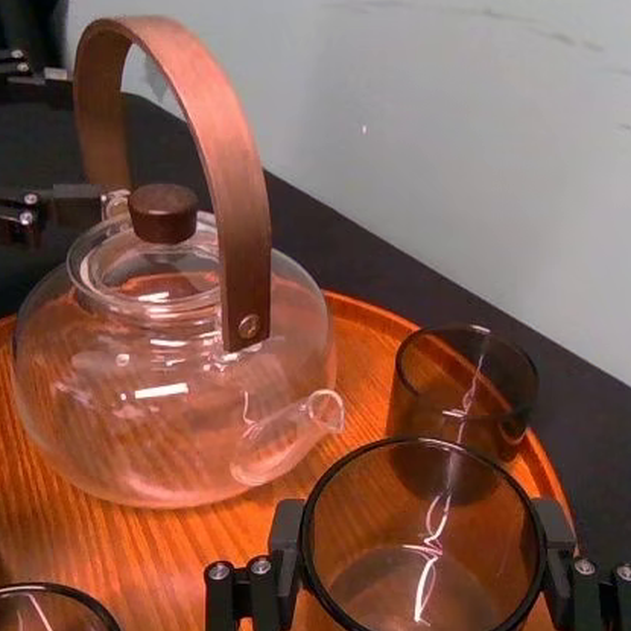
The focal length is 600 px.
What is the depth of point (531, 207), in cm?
40.0
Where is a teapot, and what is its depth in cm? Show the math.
Location: (175, 353)
Endpoints: (124, 17), (194, 505)
Span in pixels = sqrt((194 - 124)^2 + (505 - 17)^2) = 493 px
Physical span ≈ 18.4 cm
Depth = focal length * physical span / span in pixels = 600 * 18.4 / 493 = 22.4 cm
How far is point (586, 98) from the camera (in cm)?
34.7
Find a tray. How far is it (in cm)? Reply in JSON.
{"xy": [139, 558], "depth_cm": 24.4}
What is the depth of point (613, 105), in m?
0.34
